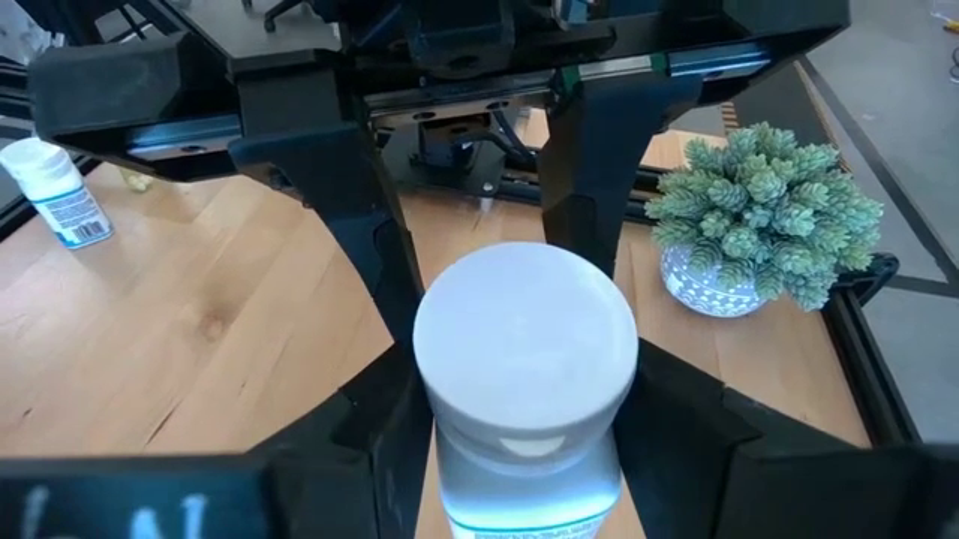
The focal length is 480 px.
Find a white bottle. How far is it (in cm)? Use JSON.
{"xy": [38, 163], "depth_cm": 36.5}
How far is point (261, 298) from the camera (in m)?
0.389
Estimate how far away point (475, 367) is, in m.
0.080
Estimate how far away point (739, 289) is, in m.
0.356
